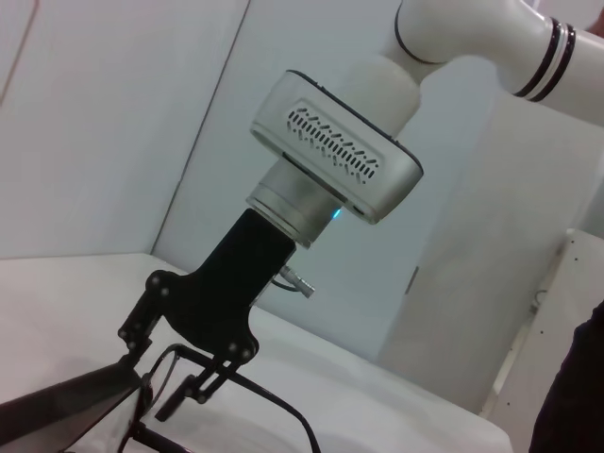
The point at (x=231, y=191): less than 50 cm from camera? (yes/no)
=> no
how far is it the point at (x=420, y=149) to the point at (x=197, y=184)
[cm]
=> ~34.0 cm
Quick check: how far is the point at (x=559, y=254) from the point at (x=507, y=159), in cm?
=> ~35.8 cm
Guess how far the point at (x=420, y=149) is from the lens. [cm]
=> ~81.4 cm
